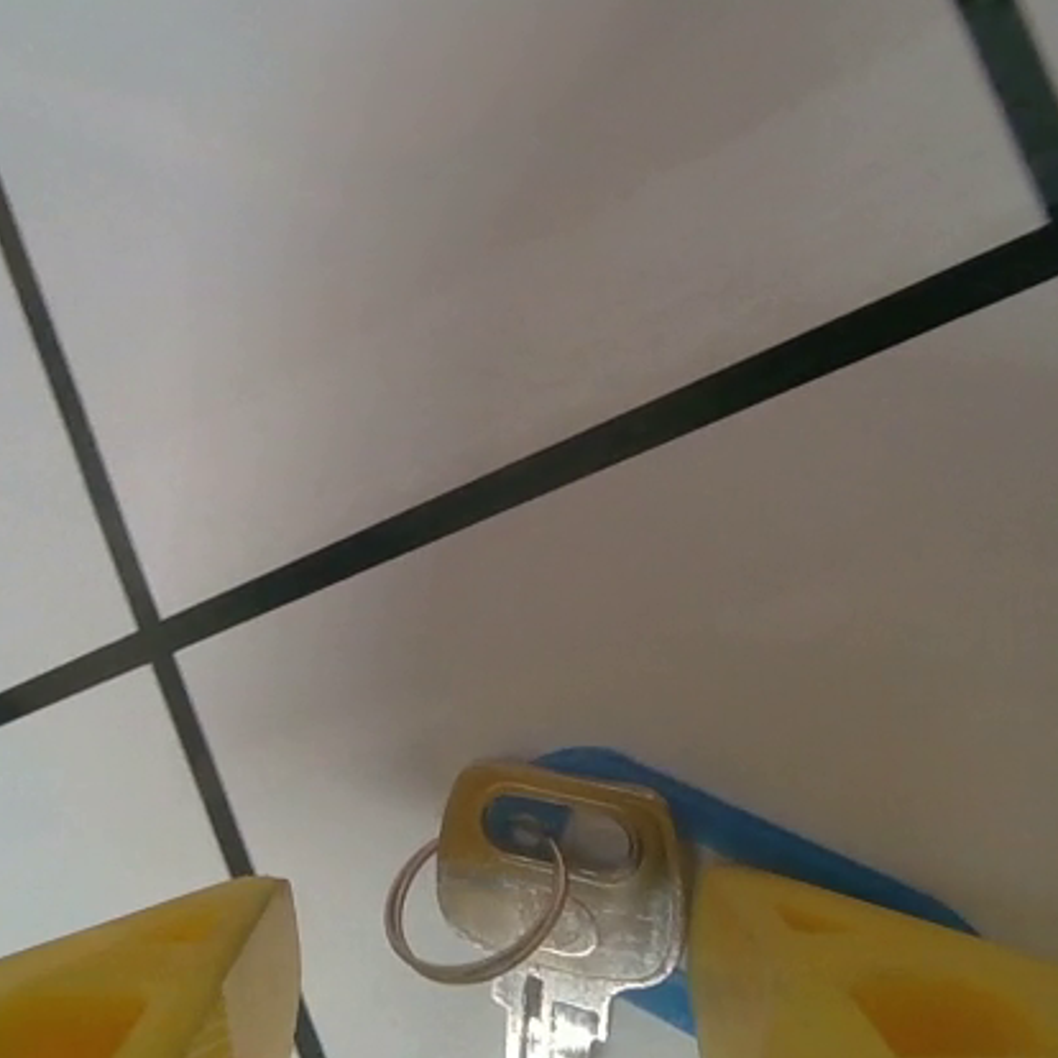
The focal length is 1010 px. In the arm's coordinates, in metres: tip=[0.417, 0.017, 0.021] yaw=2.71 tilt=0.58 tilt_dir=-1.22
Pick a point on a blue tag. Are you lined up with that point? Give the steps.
Blue tag: pixel (744, 839)
Spot straight below the gripper: (521, 898)
Gap right in the image ≈ 0.021 m
Gap up in the image ≈ 0.007 m
Image right, in the arm's axes = (cos(yaw), sin(yaw)) = (cos(2.71), sin(2.71)) = (-0.908, 0.418)
Image up, in the arm's axes = (-sin(yaw), cos(yaw)) = (-0.418, -0.908)
Move = gap right · image right + gap up · image up = 0.021 · (-0.908, 0.418) + 0.007 · (-0.418, -0.908) = (-0.022, 0.002) m
Target = tip + move = (0.417, 0.017) + (-0.022, 0.002) = (0.395, 0.019) m
Distance to move = √((-0.022)² + 0.002²) = 0.022 m
Lined up (within 0.02 m)? 0.022 ≥ 0.02, so no
